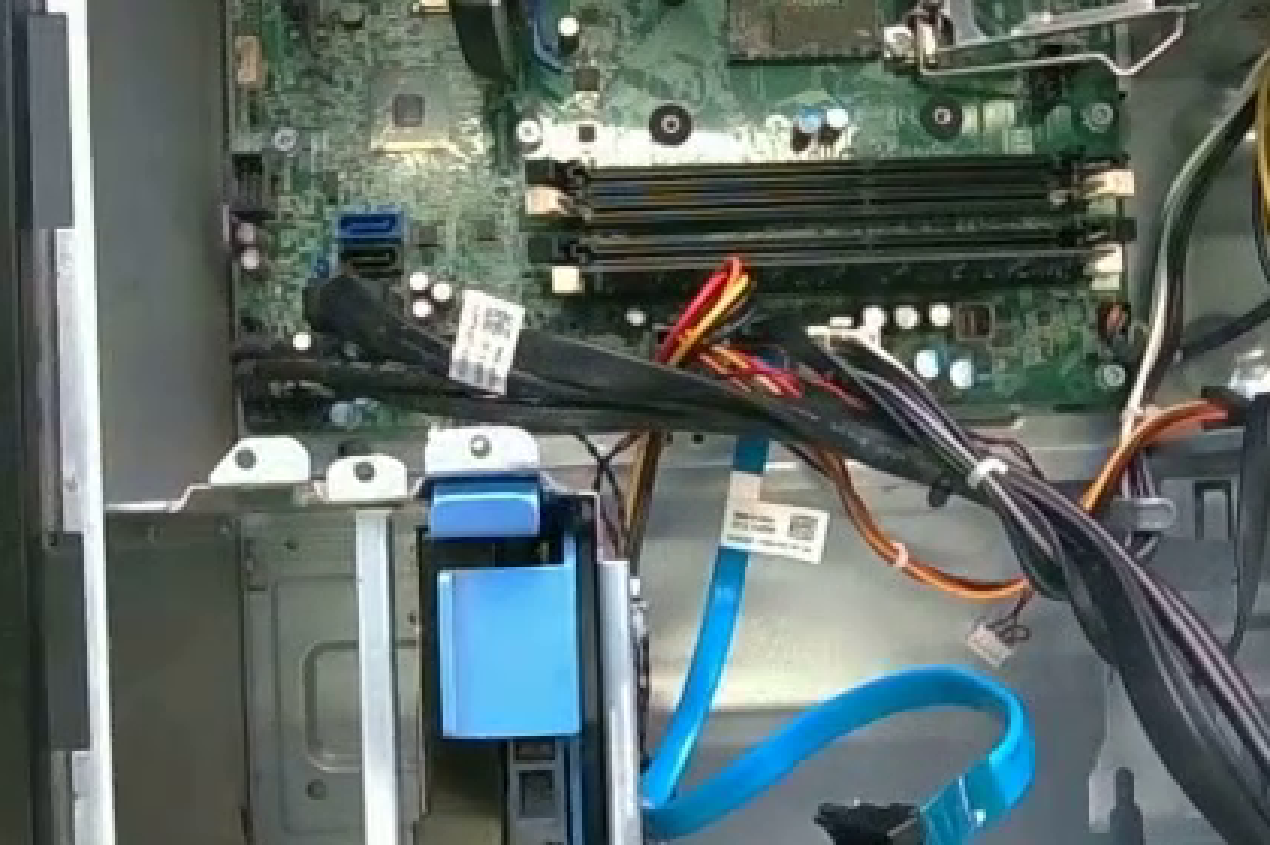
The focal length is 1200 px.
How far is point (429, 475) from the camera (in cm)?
18.4
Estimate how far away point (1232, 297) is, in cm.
33.7
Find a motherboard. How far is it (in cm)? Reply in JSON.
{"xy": [604, 19], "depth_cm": 32.7}
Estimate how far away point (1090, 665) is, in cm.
34.2
